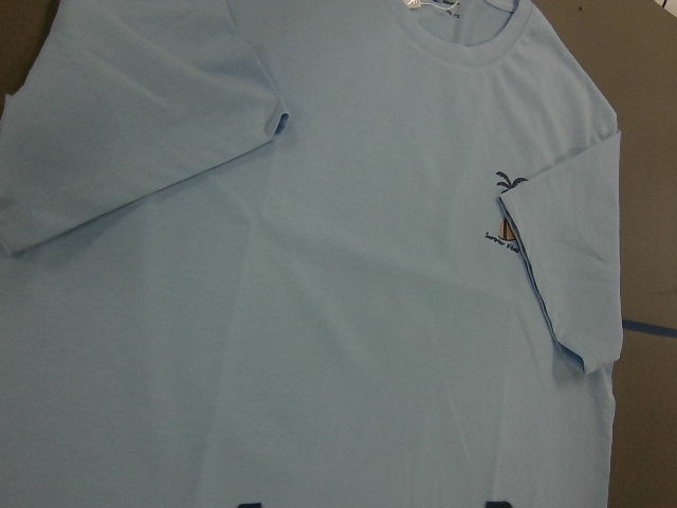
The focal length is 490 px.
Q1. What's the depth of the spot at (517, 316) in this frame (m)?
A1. 0.420 metres

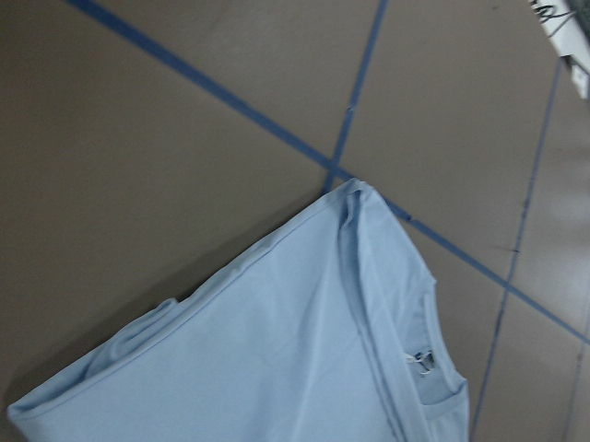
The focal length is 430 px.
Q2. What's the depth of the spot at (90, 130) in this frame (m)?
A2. 0.273 metres

